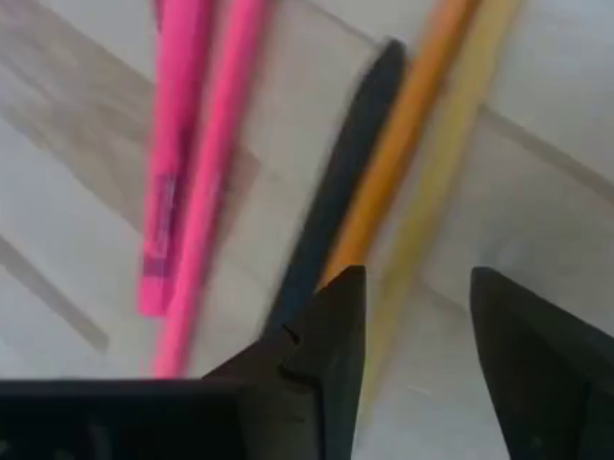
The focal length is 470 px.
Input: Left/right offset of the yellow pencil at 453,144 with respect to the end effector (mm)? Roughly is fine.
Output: Right by 8 millimeters
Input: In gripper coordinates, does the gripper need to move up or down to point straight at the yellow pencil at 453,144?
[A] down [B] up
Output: B
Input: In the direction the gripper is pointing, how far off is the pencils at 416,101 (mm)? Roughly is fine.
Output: 15 millimeters
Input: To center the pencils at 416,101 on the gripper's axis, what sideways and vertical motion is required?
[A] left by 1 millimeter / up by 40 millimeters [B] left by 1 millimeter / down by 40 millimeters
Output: A
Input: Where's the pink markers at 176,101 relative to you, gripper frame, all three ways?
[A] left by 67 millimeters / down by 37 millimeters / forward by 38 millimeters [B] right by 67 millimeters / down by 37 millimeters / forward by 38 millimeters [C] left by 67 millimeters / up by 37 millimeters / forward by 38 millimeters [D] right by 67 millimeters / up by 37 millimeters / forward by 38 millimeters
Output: C
